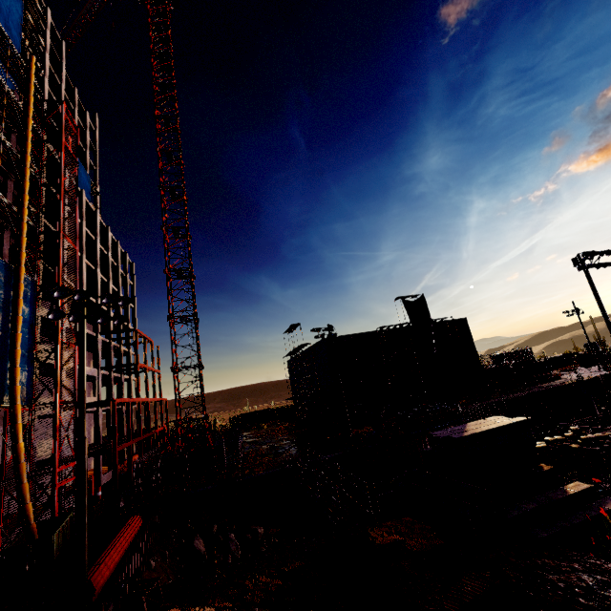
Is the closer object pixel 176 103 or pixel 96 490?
pixel 96 490

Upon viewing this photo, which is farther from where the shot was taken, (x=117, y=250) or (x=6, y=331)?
(x=117, y=250)

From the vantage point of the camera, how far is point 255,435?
150 feet

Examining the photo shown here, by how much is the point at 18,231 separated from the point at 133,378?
33249 mm

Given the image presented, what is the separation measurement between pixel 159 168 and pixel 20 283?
21.7 meters

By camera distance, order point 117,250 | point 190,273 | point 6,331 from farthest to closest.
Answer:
point 117,250, point 190,273, point 6,331

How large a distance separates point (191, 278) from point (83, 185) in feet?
78.8

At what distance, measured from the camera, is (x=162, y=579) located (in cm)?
1695

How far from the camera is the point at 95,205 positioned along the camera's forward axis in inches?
1988

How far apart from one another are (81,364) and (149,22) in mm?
49520

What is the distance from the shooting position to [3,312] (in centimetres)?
1700

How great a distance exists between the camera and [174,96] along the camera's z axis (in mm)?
37562

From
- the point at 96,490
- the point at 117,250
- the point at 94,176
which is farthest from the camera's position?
the point at 94,176

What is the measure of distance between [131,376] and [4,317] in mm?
30618

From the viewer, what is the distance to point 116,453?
25344mm

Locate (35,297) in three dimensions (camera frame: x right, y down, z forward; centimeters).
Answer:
(-1826, -55, 2069)

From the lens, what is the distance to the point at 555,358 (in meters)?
61.5

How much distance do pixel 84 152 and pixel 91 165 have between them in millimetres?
3199

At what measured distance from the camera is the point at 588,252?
759 inches

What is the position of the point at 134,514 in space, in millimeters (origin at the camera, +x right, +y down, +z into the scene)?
(-11403, 13880, 20328)

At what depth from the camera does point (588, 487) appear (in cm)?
1133

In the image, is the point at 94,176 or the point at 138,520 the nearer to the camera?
the point at 138,520

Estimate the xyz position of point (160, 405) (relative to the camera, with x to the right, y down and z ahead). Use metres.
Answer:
(-21.22, 14.63, 44.81)
